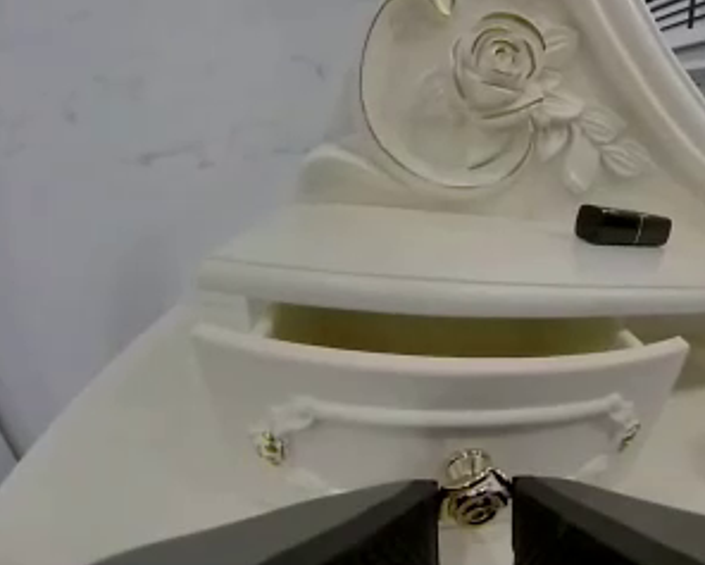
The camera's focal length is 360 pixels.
**Question:** Can you see the small metal drawer knob? Return a boolean.
**Answer:** true

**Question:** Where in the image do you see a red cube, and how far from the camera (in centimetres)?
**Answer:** not found

